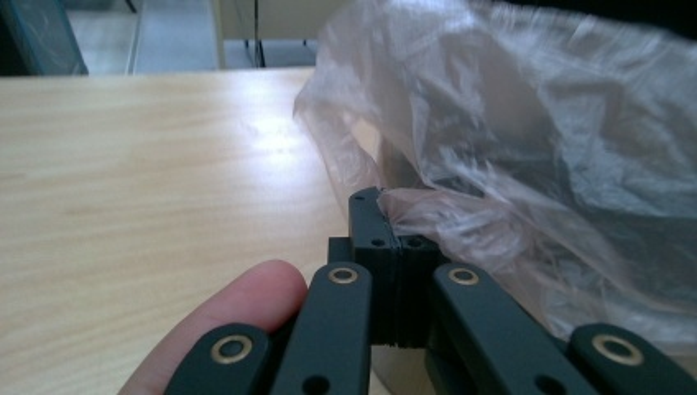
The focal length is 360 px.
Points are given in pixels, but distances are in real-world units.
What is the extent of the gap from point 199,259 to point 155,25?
2.75 meters

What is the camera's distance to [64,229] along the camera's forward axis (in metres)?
0.24

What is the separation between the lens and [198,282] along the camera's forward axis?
0.734ft

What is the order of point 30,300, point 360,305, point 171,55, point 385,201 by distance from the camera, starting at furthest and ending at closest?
point 171,55 → point 30,300 → point 385,201 → point 360,305

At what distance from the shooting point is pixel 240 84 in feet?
1.45

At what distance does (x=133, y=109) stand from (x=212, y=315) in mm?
382

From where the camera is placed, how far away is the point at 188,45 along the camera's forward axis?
2197 mm

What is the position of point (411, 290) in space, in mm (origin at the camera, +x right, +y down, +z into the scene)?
(15, 21, 83)

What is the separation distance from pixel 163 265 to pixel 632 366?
0.24 metres

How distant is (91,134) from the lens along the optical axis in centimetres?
32.8

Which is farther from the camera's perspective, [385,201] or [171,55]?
[171,55]

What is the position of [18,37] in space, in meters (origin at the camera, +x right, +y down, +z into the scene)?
(-0.944, -0.460, 1.018)

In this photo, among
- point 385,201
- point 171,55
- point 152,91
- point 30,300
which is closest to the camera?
point 385,201

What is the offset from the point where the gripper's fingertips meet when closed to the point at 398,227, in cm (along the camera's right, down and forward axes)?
(0.3, 0.0, -2.2)

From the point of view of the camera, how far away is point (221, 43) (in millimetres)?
1509

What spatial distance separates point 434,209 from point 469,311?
37 millimetres

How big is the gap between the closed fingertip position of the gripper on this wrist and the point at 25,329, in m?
0.21

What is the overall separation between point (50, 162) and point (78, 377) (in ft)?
0.65

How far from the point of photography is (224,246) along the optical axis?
0.25 metres

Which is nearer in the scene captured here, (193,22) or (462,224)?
(462,224)

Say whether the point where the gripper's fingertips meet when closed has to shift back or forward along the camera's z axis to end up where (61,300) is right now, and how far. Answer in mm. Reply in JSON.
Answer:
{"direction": "forward", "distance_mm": 90}

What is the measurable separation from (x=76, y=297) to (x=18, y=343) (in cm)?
3.1

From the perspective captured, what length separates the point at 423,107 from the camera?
0.12 m

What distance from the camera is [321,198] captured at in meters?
0.30

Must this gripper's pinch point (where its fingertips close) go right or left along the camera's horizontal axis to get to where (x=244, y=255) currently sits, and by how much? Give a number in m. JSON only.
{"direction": "left", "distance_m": 0.081}

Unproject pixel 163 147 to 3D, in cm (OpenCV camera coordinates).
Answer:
(-16.9, -4.6, 32.5)
